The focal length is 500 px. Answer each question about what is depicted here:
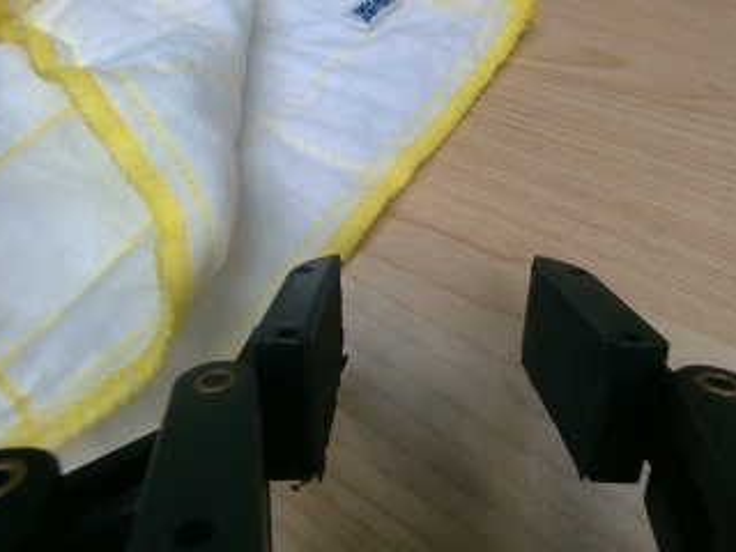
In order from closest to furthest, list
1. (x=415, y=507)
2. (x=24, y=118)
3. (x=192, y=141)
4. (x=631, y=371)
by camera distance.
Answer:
(x=631, y=371)
(x=415, y=507)
(x=192, y=141)
(x=24, y=118)

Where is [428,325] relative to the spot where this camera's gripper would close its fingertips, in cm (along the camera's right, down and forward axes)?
(0.2, 0.6, 1.0)

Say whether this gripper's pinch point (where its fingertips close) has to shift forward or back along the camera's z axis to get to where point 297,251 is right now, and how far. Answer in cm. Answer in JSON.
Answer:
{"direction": "forward", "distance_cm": 2.2}

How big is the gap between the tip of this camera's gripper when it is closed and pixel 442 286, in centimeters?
1.7

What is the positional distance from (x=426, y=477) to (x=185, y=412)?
60 millimetres

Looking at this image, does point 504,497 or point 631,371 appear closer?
point 631,371

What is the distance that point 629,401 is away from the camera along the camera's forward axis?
63 mm

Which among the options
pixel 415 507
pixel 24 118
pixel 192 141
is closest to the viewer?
pixel 415 507

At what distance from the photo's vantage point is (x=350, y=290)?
5.02 inches

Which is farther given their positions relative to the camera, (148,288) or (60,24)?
(60,24)

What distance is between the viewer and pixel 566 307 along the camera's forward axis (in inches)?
3.00

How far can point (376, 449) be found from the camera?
107 mm

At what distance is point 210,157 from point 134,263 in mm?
34

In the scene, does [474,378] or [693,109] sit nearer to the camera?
[474,378]

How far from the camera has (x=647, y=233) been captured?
5.25 inches

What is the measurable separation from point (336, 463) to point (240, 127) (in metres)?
0.105

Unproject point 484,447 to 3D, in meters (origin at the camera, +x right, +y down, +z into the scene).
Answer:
(0.025, 0.037, 0.106)

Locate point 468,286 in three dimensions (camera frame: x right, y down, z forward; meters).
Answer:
(0.026, 0.003, 0.127)

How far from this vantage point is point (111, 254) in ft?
0.440

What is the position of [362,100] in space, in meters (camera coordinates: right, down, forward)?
(-0.002, -0.057, 0.162)

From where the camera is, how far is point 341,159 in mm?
149

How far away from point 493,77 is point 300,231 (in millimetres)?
88

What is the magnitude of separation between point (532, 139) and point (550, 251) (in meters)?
0.042

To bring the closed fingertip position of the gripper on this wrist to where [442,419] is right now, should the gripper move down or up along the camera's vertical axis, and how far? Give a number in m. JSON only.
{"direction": "down", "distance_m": 0.025}

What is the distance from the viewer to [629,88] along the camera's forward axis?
0.163 meters

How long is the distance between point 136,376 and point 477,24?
16.3 cm

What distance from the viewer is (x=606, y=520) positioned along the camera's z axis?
98mm
